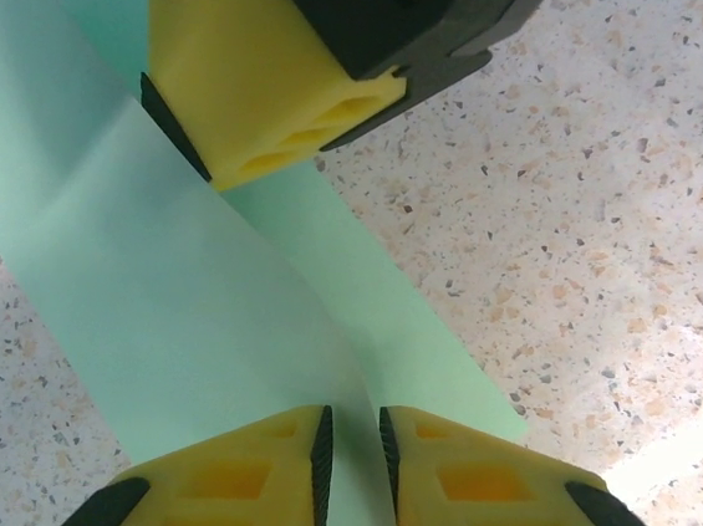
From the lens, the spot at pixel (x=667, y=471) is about 112 mm away.
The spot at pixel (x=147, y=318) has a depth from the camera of 140 mm.
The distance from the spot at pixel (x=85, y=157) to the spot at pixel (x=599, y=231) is 143 mm.
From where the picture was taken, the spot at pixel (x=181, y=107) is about 88 mm away.
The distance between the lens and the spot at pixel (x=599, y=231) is 118 mm.
